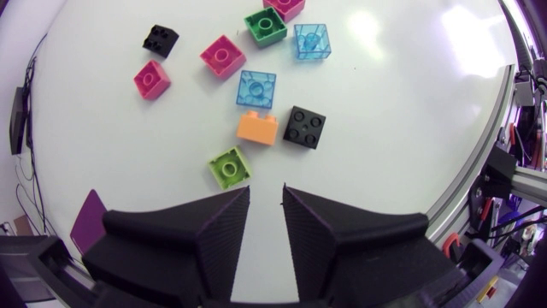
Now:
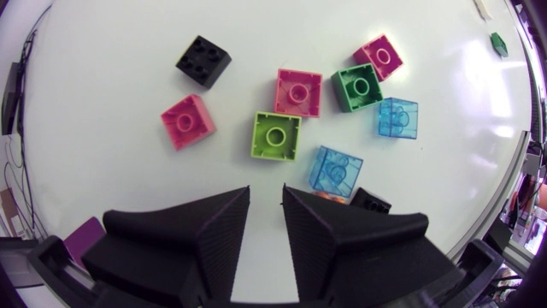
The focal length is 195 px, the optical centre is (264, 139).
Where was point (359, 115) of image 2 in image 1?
[277, 50]
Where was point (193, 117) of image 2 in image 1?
[153, 74]
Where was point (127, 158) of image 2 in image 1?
[115, 124]
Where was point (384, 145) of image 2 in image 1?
[307, 68]
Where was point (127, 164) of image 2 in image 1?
[115, 129]
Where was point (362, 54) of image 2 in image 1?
[266, 3]
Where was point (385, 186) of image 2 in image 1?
[320, 106]
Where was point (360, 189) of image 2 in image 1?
[294, 107]
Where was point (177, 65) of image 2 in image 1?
[143, 46]
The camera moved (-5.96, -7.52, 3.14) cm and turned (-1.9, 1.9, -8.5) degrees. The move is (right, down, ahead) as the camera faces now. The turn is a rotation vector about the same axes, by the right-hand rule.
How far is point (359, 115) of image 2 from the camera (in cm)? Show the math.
Match in image 1: (277, 50)
Lens distortion: too large to triangulate
Depth ≈ 15.0 cm
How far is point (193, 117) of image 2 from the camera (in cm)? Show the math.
Match in image 1: (153, 74)
Lens distortion: too large to triangulate
Depth ≈ 13.7 cm
